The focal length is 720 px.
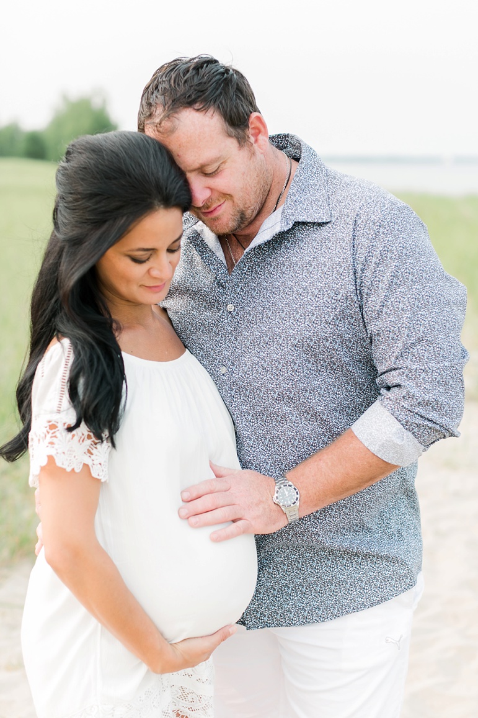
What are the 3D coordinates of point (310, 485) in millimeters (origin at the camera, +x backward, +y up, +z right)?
(-1962, -343, 195)

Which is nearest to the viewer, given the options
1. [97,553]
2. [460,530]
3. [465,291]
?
[97,553]

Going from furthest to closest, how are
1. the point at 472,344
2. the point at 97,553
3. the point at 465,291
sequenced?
the point at 472,344
the point at 465,291
the point at 97,553

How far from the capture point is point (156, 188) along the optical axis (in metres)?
1.72

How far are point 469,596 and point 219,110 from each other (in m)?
3.54

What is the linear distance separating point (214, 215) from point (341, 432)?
0.72 m

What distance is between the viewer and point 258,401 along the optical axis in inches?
81.4

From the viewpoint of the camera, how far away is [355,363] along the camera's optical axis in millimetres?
2025

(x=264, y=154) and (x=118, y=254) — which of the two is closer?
(x=118, y=254)

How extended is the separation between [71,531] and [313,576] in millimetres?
830

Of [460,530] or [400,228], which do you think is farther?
[460,530]

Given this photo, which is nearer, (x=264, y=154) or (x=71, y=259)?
(x=71, y=259)

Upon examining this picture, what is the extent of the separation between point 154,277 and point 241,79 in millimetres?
705

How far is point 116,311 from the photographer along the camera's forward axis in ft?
6.36

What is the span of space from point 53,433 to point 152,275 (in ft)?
1.56

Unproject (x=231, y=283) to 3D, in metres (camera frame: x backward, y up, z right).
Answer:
(-2.11, 0.22, -0.02)

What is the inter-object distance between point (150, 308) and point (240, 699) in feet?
4.62

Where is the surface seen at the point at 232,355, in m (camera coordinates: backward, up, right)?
(-2.09, 0.01, -0.02)

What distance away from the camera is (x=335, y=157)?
28.9m

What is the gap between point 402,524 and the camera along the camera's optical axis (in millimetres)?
2174

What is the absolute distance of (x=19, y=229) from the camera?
59.3 ft

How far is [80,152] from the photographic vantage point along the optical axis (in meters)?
1.72

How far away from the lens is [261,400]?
207 centimetres
